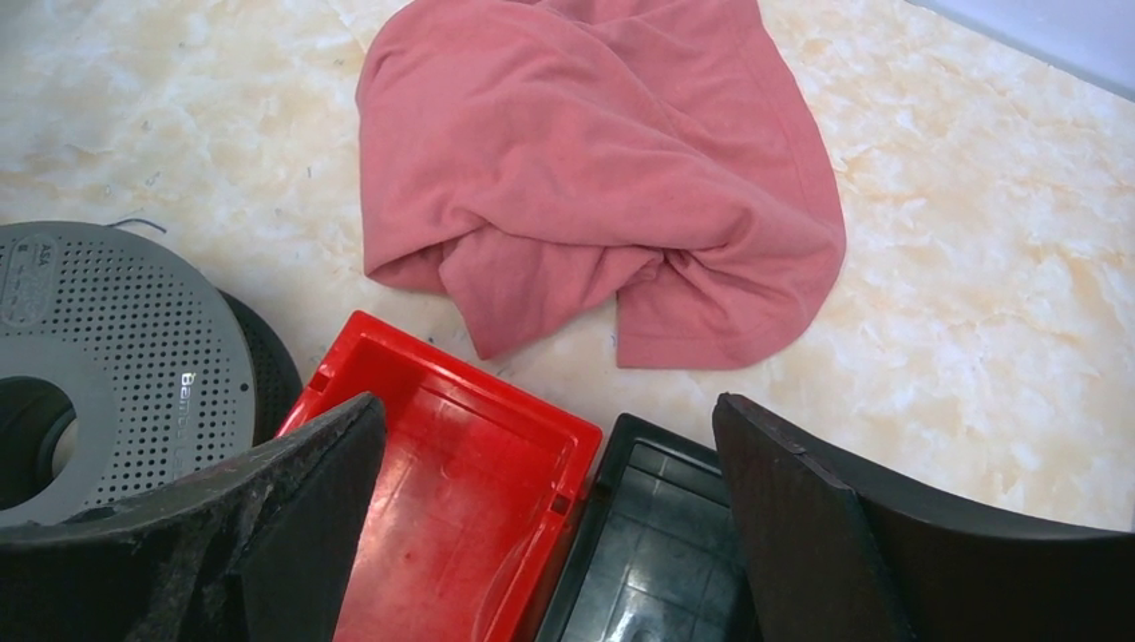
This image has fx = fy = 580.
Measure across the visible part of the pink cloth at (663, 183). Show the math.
True size ≈ 29.1 cm
Edges: (362, 183), (834, 183)
Size in the image = 834 - 362 = 472 px
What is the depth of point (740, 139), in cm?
37.0
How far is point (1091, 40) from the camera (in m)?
0.43
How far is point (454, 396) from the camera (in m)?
0.29
